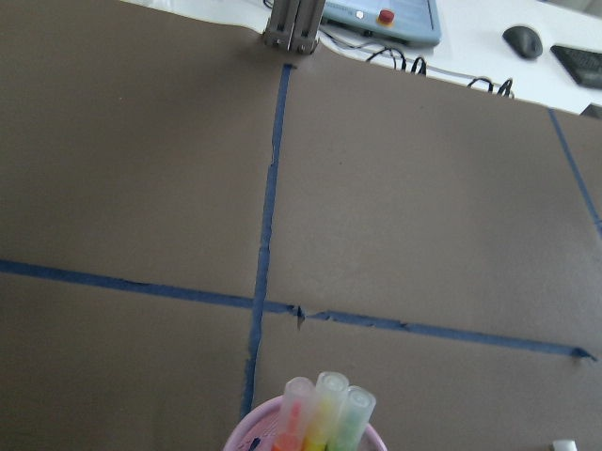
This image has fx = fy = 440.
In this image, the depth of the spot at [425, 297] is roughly 40.8 cm.
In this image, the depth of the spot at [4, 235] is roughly 34.8 cm.
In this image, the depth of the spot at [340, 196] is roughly 45.6 cm.
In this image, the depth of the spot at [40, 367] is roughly 29.9 cm.
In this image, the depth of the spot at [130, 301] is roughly 34.1 cm.
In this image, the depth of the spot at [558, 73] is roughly 95.5 cm.
